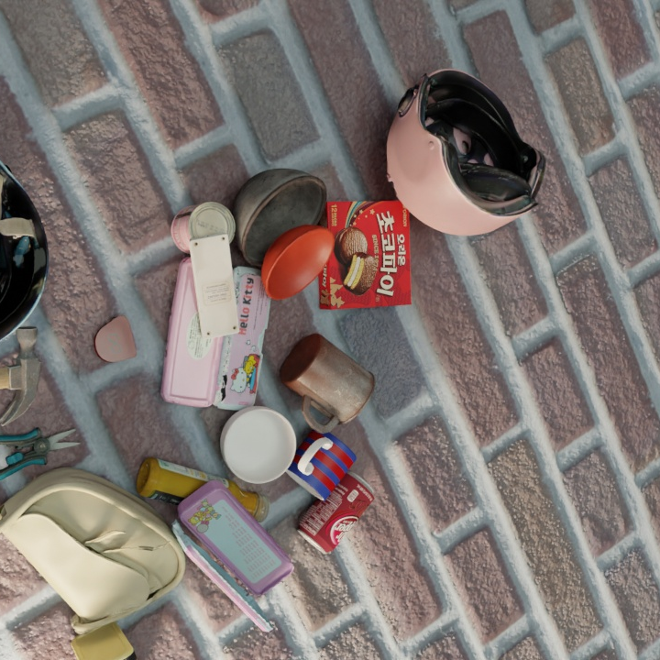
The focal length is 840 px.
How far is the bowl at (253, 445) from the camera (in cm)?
116.8
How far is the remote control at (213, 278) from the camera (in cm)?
109.2
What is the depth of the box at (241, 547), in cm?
111.9
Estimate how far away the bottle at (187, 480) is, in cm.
115.1
